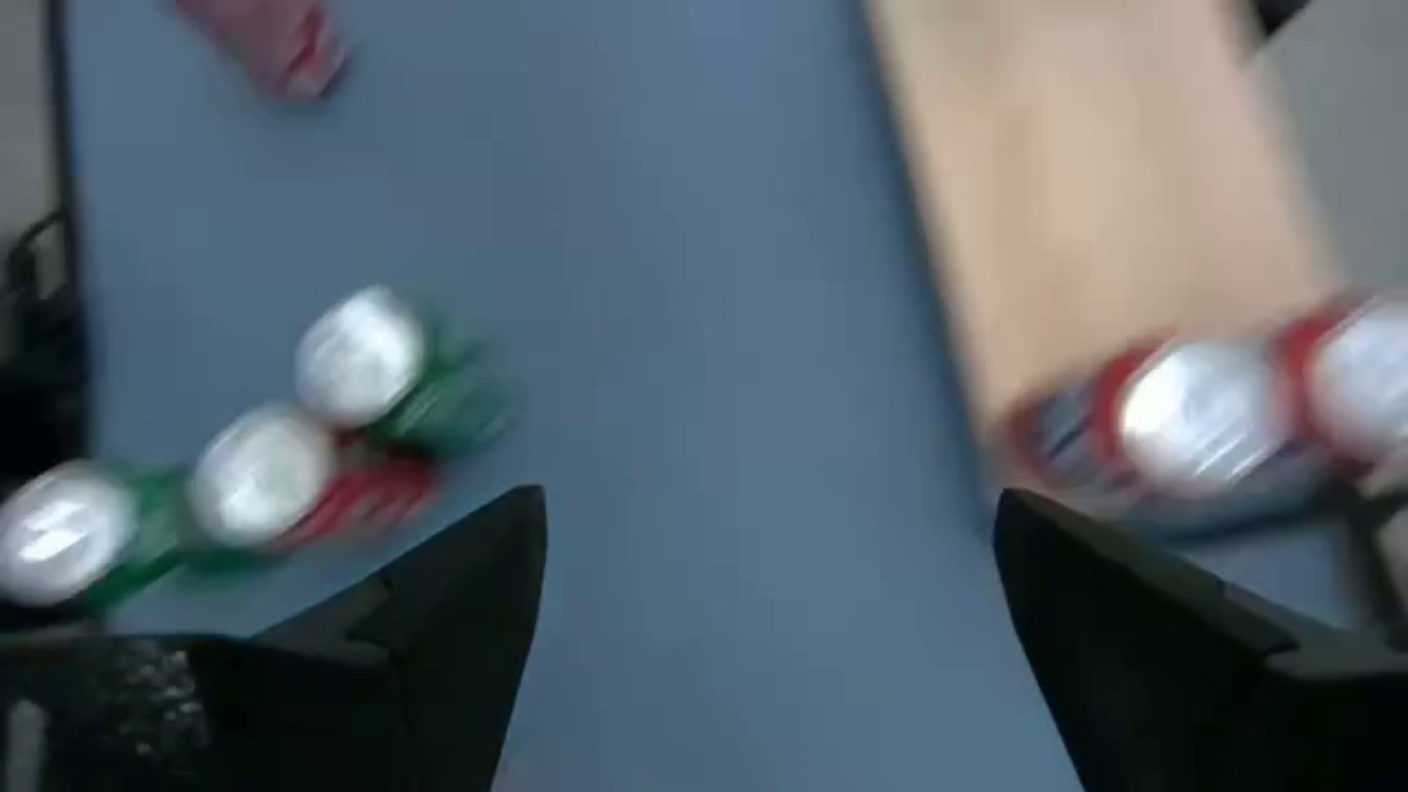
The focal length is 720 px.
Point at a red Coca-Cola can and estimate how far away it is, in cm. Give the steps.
Pixel: (295, 485)
Edges: (298, 413), (323, 538)
Size in the image = √((323 − 298)² + (538 − 413)²) = 127 px
Physical size ≈ 5.6 cm
Depth = focal length × physical size ÷ size in the image = 720 × 5.6 ÷ 127 = 31.7 cm
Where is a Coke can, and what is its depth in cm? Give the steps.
Pixel: (1171, 425)
Edges: (1141, 344), (1156, 497)
Size in the image = √((1156 − 1141)² + (497 − 344)²) = 154 px
Physical size ≈ 5.8 cm
Depth = focal length × physical size ÷ size in the image = 720 × 5.8 ÷ 154 = 27.1 cm
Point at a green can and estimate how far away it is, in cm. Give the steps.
Pixel: (399, 383)
Edges: (371, 436), (439, 324)
Size in the image = √((439 − 371)² + (436 − 324)²) = 131 px
Physical size ≈ 5.9 cm
Depth = focal length × physical size ÷ size in the image = 720 × 5.9 ÷ 131 = 32.4 cm
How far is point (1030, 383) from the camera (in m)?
0.386
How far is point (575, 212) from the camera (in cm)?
45.3
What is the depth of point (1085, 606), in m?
0.084
